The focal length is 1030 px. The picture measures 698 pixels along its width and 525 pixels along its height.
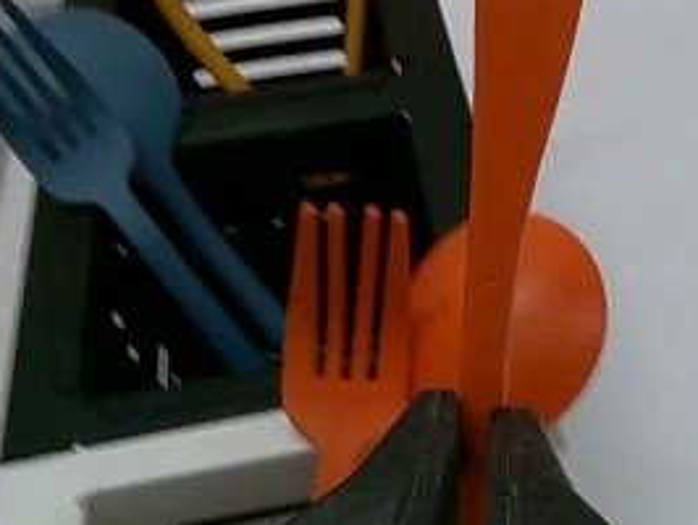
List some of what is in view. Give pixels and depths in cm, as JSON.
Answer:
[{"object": "orange spoon", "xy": [562, 321], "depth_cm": 17.8}, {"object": "black slatted bin", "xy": [101, 366], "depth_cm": 22.3}, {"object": "dark blue fork", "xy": [48, 101], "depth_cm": 24.4}, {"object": "white bin", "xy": [153, 513], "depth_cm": 20.2}, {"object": "orange fork", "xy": [355, 402], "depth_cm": 18.4}, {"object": "held orange knife", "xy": [523, 22], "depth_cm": 13.1}]

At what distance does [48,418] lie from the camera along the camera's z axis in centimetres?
20.8

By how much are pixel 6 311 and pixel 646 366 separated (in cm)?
24.3

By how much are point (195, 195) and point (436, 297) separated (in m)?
0.104

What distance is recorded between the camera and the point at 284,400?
19.0 cm

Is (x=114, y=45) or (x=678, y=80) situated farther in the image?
(x=678, y=80)

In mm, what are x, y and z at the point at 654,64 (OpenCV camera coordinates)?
(144, -94, 475)

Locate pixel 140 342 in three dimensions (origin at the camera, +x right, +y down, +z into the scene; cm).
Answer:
(-4.6, 1.9, 24.4)

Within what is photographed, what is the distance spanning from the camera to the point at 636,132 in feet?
1.451

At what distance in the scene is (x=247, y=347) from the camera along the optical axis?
0.836 feet

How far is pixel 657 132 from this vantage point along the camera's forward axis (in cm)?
44.1

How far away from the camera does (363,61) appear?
1.080 ft

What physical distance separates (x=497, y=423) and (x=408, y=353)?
0.052 metres

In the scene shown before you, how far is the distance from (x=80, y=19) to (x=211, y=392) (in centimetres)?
10.5

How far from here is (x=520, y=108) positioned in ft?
0.441

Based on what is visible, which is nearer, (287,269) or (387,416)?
(387,416)

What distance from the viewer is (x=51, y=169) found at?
0.245m

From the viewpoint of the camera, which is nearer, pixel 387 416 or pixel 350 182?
pixel 387 416
